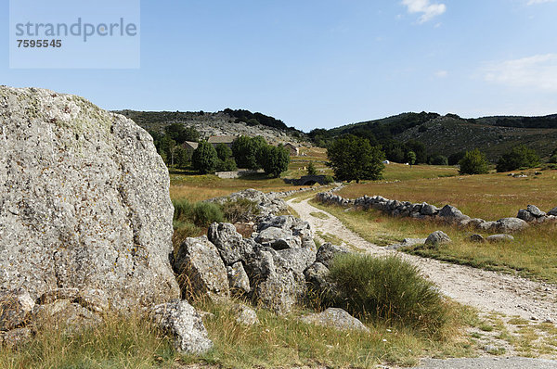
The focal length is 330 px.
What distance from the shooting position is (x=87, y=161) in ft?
18.9

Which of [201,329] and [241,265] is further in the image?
[241,265]

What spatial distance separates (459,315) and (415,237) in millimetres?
10916

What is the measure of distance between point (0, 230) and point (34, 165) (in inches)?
41.5

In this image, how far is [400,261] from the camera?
769 cm

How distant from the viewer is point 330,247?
9.34 meters

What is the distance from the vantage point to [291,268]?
7855 mm

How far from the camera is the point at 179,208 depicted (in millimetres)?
16969

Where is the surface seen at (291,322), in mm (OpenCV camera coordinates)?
(241, 2473, 5992)

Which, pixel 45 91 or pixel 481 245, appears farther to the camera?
pixel 481 245

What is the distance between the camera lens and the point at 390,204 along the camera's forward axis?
26250 millimetres

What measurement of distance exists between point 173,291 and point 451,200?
99.0 ft

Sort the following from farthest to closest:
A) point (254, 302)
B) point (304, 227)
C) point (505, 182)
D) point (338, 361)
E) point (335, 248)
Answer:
point (505, 182) → point (304, 227) → point (335, 248) → point (254, 302) → point (338, 361)

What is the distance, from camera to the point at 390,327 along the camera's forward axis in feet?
21.2

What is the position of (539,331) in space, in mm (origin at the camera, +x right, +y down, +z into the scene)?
(5479, 3085, 7004)

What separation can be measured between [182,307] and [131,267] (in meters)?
1.48

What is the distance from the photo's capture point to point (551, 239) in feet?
47.1

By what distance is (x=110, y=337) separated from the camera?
449 centimetres

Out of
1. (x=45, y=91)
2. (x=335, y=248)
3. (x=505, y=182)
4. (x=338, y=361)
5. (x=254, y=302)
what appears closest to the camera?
(x=338, y=361)

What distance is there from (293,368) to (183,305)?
5.91 ft

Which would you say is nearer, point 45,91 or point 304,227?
point 45,91

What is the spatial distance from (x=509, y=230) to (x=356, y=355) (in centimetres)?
1489

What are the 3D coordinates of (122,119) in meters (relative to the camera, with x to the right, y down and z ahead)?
(-3.14, -1.31, 6.70)
